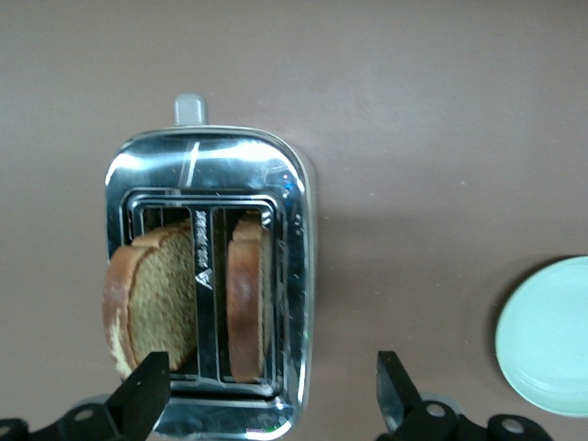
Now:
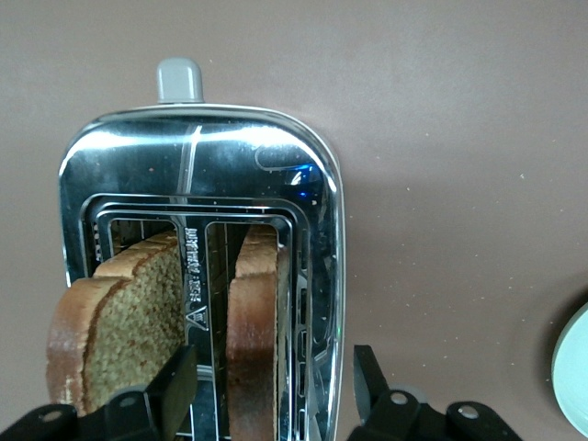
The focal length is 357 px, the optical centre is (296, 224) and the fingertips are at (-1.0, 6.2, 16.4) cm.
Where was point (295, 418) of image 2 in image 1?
[277, 359]
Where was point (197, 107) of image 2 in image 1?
[203, 127]
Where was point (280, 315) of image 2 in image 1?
[264, 271]
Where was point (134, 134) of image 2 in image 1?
[161, 146]
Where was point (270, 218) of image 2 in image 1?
[257, 204]
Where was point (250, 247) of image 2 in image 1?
[242, 224]
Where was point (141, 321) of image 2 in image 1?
[163, 280]
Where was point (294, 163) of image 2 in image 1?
[274, 166]
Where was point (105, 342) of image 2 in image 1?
[140, 288]
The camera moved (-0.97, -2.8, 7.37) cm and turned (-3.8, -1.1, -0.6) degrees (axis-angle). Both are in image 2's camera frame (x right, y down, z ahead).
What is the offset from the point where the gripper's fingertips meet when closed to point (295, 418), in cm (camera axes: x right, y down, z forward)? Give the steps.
In image 1: (277, 359)
Lens distortion: small
Corrected for the turn = (277, 359) rotated by (3.8, 1.1, 0.6) degrees = (283, 332)
Parallax in y = 332 - 418 = -86 px
Pixels from centre = 332 - 224 = 108 px
Depth = (focal length * move down - pixels from centre * move ahead) / parallax = (357 * (-2.8) - 108 * 7.37) / (-86) = (-999.6 - 795.96) / (-86) = -1795.56 / (-86) = 20.9 cm
Right of the camera = (x - centre x) * depth / focal length = (295 - 296) * 20.9 / 357 = -0.1 cm
Down from the camera = (y - centre y) * depth / focal length = (418 - 224) * 20.9 / 357 = 11.4 cm
From the fingertips = (right, down, depth) - fingertips = (-0.1, 11.4, 20.9) - (-1.0, 6.2, 16.4) = (0.9, 5.2, 4.5) cm
Between the fingers? no
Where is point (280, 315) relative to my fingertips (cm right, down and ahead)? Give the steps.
In image 1: (264, 271)
Lens distortion: small
Corrected for the turn = (264, 271) rotated by (3.8, 1.1, 0.6) degrees = (271, 247)
Parallax in y = 247 - 315 = -68 px
Pixels from centre = 247 - 224 = 23 px
Depth = (focal length * move down - pixels from centre * move ahead) / parallax = (357 * (-2.8) - 23 * 7.37) / (-68) = (-999.6 - 169.51) / (-68) = -1169.11 / (-68) = 17.2 cm
Right of the camera = (x - centre x) * depth / focal length = (280 - 296) * 17.2 / 357 = -0.8 cm
Down from the camera = (y - centre y) * depth / focal length = (315 - 224) * 17.2 / 357 = 4.4 cm
From the fingertips = (right, down, depth) - fingertips = (-0.8, 4.4, 17.2) - (-1.0, 6.2, 16.4) = (0.2, -1.8, 0.8) cm
Between the fingers? maybe
